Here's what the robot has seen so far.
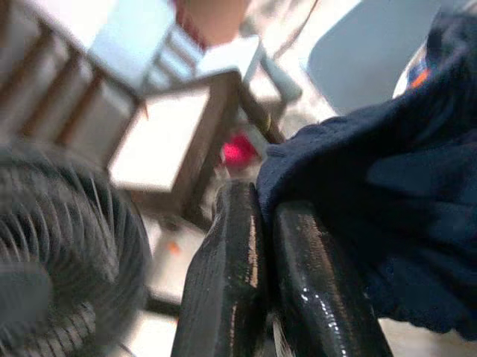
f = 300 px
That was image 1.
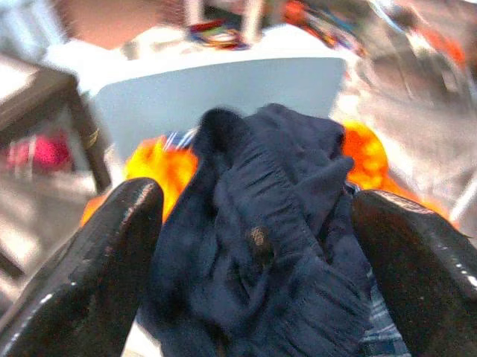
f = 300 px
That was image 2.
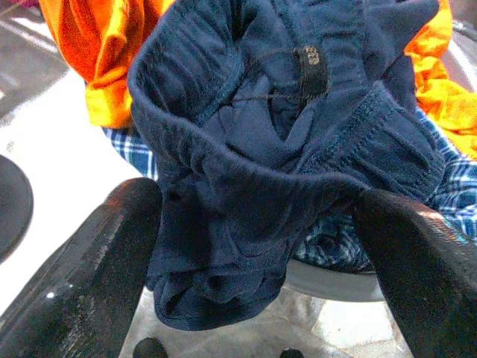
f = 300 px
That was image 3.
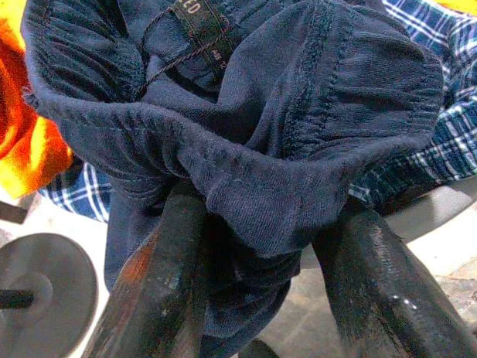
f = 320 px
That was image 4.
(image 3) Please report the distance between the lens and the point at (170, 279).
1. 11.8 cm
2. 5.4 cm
1
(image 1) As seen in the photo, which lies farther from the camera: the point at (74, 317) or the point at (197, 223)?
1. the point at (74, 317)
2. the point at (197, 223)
2
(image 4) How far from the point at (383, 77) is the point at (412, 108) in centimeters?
1.3 cm.
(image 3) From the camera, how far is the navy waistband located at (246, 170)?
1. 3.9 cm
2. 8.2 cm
2
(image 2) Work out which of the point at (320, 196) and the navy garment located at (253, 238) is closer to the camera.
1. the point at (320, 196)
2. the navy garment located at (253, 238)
2
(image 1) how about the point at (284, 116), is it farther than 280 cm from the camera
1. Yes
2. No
2
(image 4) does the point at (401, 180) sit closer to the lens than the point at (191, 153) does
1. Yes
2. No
2
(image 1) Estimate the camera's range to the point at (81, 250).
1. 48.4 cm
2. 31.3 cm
2
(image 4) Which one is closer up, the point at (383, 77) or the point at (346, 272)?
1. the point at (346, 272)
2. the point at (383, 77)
1
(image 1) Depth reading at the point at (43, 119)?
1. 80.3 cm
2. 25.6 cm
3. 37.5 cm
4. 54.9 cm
1
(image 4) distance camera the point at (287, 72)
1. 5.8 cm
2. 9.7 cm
2
